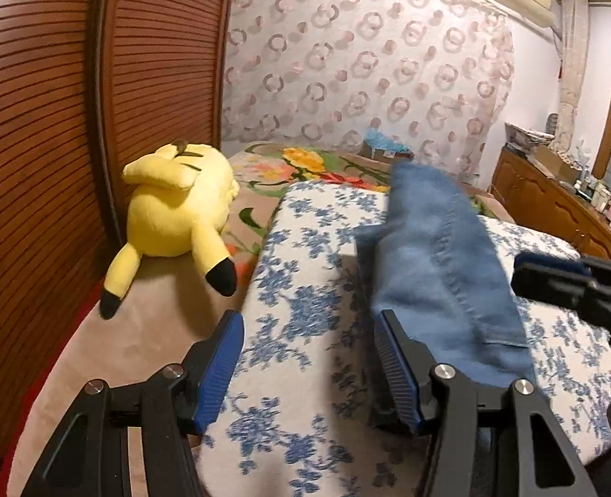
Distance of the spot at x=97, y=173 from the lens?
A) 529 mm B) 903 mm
A) 529 mm
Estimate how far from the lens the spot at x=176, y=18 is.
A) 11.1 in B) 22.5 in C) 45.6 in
B) 22.5 in
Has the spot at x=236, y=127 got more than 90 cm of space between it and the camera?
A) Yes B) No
A) Yes
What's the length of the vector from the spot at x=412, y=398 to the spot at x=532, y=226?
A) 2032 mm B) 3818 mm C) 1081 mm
A) 2032 mm
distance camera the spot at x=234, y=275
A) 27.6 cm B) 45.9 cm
B) 45.9 cm
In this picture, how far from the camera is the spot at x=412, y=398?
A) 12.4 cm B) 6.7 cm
B) 6.7 cm
